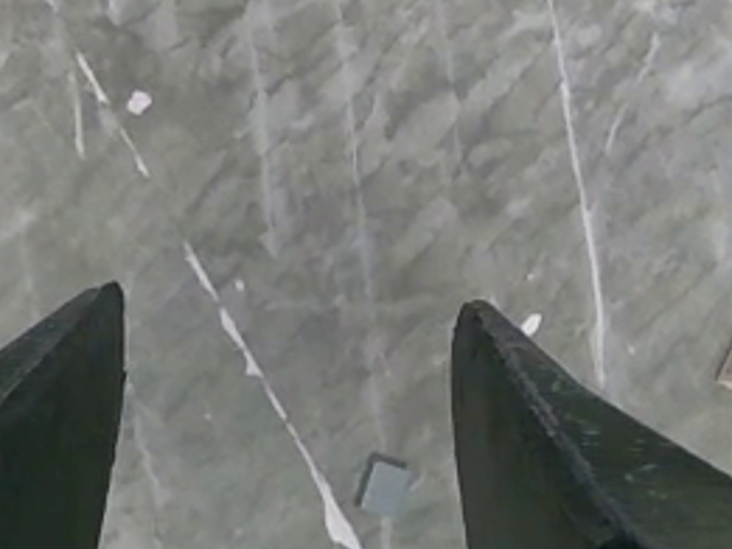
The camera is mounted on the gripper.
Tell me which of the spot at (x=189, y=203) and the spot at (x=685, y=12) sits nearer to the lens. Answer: the spot at (x=189, y=203)
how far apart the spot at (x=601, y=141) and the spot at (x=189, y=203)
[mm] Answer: 140 mm
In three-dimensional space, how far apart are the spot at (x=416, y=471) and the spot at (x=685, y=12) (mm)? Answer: 182 mm
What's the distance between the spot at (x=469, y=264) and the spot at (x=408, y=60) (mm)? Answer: 67 mm
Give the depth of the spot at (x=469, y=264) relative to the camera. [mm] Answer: 350 mm
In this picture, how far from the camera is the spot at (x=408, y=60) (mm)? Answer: 342 mm
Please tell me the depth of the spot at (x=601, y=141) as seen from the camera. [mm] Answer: 366 mm
